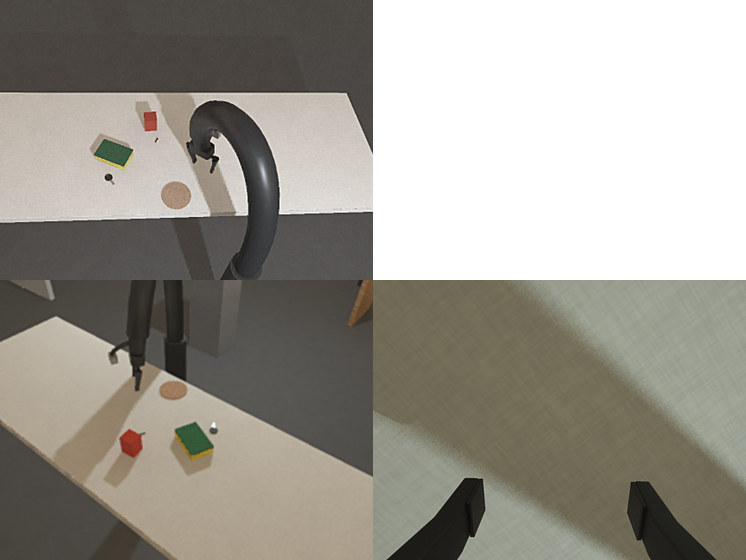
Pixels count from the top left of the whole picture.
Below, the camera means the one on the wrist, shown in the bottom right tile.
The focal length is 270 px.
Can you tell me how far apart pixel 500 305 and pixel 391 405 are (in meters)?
0.07

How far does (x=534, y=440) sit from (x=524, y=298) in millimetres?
71

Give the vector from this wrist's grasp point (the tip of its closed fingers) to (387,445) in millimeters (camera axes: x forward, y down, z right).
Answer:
(26, -18, -87)

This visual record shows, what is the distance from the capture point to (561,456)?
5.83 inches

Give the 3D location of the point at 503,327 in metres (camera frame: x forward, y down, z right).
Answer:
(0.130, -0.044, -0.027)

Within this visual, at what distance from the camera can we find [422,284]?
0.404 feet

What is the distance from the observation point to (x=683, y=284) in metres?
0.13

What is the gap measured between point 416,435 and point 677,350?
0.14m

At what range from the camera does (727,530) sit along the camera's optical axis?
16.9cm

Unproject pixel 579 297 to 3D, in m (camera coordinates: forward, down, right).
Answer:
(0.130, -0.059, 0.010)

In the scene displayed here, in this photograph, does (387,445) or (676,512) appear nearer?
(387,445)

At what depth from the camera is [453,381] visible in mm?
134

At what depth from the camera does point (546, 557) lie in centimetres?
16.2

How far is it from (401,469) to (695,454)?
16.2 centimetres

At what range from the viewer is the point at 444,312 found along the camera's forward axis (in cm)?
12.7

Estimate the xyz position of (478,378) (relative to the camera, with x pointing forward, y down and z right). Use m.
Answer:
(0.135, -0.021, -0.041)

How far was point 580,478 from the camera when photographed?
152 mm

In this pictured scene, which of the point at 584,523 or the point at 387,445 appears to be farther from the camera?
the point at 584,523

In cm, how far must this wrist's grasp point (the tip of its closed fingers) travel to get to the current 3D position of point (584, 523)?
5.7

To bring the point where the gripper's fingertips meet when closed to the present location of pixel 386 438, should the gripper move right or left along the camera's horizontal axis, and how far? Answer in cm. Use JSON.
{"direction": "left", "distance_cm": 8.7}

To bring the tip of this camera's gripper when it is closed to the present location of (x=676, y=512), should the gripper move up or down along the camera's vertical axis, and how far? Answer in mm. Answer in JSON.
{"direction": "down", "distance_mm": 24}

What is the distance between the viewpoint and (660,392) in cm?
14.5

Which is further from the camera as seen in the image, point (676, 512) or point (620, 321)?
point (676, 512)

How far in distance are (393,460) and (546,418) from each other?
0.08 metres

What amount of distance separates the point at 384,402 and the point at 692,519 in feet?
0.60
